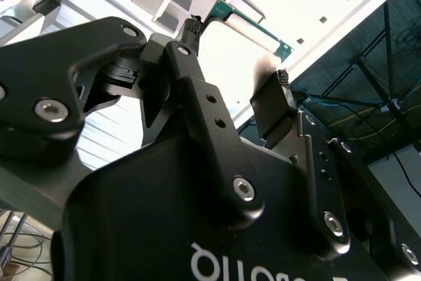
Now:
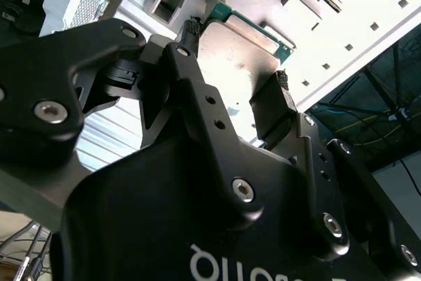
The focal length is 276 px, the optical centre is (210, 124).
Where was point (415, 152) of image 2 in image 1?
[409, 145]
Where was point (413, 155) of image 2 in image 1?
[407, 149]
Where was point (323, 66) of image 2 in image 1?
[297, 40]
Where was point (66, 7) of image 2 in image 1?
out of view
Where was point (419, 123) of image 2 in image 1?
[414, 116]
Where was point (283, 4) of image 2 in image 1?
out of view
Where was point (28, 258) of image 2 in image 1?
out of view
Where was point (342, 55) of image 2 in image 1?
[316, 27]
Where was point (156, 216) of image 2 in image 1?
on the gripper
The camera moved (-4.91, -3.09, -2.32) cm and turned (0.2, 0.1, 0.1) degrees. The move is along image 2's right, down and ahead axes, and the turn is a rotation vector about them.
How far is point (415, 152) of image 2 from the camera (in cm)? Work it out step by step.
In image 1: (409, 145)
Lens distortion: too large to triangulate
Depth by eye ≈ 128.6 cm
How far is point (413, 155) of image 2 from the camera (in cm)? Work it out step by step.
In image 1: (407, 149)
Lens distortion: small
Corrected for the turn = (407, 149) rotated by (-0.2, -0.1, -0.1) degrees = (406, 150)
Shift in x = 406 - 413 = -7 px, too small to triangulate
Depth by eye ≈ 130.4 cm
